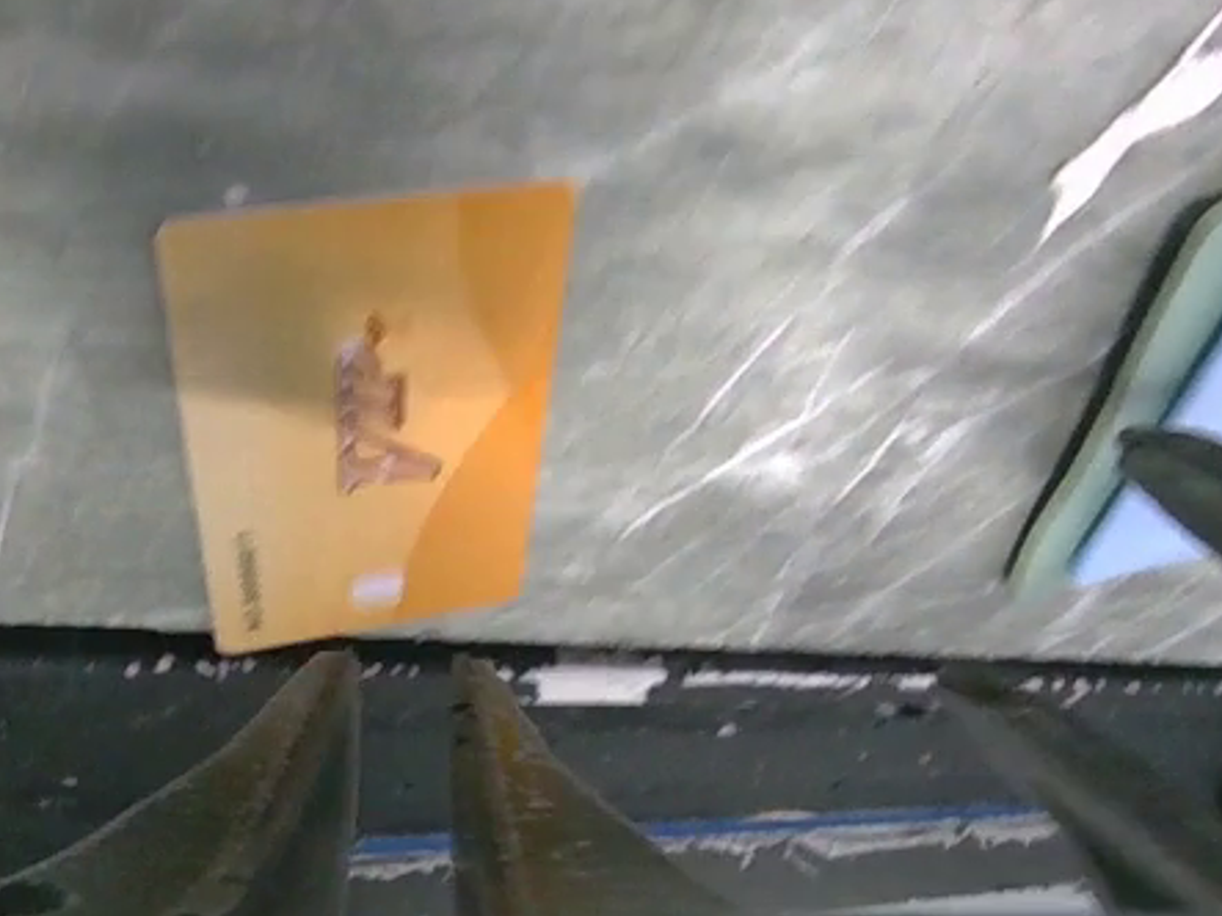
Operator: Please work out how wide the orange card @ x=359, y=310 is.
Robot: 5.4 centimeters
